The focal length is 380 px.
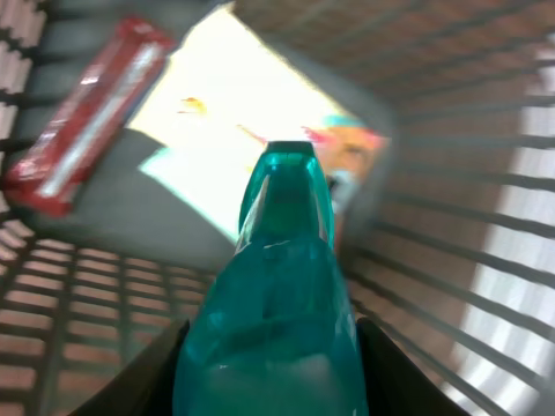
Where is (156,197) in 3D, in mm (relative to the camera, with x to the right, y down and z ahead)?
(-111, -10, 343)

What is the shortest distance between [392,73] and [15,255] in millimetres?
350

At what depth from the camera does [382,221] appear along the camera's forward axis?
424mm

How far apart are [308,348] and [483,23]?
0.983 feet

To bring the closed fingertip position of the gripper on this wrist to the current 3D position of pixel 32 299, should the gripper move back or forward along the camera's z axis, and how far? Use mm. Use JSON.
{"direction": "forward", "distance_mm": 117}

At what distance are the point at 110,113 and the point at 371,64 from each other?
0.789 feet

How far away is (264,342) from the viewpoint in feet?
0.23

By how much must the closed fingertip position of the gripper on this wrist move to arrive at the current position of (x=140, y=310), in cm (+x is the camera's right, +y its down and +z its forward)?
(-9.0, 3.6, 15.8)

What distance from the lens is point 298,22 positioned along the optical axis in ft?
1.06

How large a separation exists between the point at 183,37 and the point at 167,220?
0.17m

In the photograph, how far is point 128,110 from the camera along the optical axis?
314 millimetres

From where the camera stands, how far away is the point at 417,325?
0.35 meters

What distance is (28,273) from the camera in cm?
23.5

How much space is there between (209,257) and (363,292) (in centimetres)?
16.6

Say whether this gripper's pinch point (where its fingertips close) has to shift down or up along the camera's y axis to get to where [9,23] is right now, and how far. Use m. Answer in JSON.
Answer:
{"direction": "up", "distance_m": 0.149}

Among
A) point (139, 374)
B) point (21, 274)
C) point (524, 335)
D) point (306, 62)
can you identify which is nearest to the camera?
point (139, 374)

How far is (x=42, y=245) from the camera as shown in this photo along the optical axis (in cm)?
28.0

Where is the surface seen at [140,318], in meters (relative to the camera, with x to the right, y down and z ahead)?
(-0.090, 0.073, 0.244)

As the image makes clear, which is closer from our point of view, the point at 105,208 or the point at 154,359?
the point at 154,359

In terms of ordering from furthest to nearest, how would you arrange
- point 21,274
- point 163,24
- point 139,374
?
point 163,24, point 21,274, point 139,374

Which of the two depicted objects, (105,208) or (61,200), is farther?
(105,208)

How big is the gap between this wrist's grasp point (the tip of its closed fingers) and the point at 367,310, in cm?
31.6

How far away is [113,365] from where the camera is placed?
0.626 ft

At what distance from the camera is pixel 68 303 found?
22.5 cm

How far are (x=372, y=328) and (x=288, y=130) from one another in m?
0.29

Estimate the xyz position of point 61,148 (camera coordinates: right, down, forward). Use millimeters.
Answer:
(-172, -47, 292)
